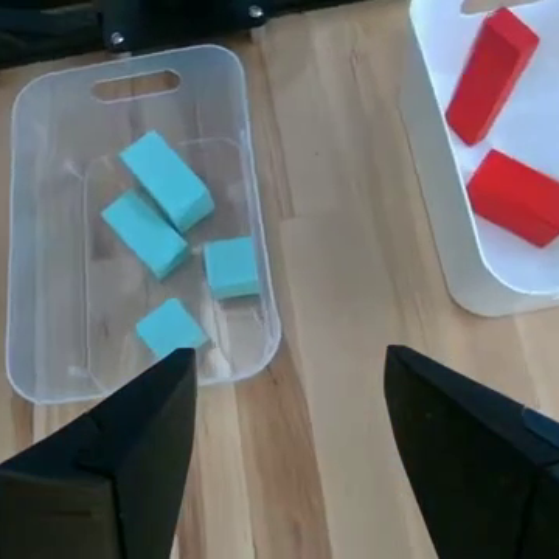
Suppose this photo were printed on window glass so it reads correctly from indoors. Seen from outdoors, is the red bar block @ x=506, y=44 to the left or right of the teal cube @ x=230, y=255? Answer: left
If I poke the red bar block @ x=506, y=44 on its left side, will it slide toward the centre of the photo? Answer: no
